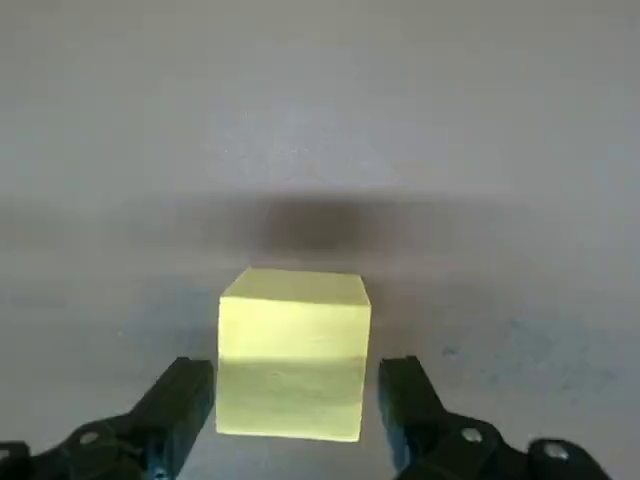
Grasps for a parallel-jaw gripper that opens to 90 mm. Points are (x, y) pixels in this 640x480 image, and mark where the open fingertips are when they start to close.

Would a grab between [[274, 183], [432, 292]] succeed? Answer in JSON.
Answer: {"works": false, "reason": "slips"}

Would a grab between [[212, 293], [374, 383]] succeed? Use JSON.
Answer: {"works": true}

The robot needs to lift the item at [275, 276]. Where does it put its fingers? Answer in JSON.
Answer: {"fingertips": [[208, 336], [381, 349]]}

